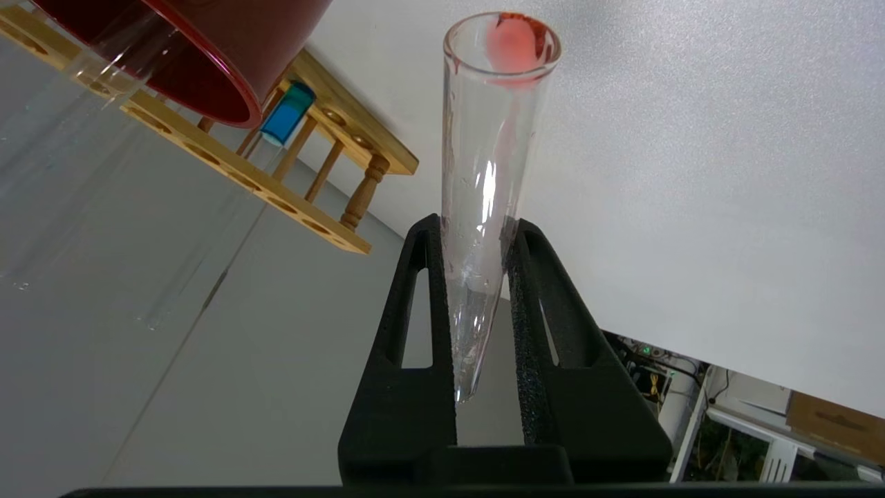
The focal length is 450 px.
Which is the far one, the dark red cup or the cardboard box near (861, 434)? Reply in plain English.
It's the cardboard box.
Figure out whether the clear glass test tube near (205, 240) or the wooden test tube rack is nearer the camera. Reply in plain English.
The wooden test tube rack.
